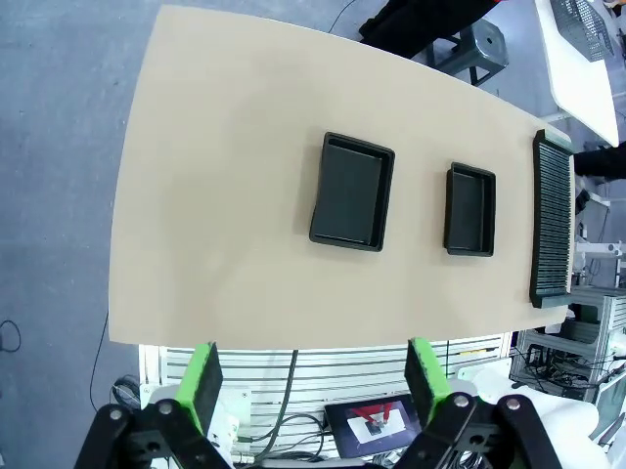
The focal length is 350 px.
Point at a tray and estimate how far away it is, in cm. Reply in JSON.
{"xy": [355, 166], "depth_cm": 62.8}
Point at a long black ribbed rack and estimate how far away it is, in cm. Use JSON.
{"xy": [553, 153], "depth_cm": 81.6}
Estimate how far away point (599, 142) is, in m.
2.490
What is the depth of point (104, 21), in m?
1.167
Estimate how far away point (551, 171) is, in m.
0.813
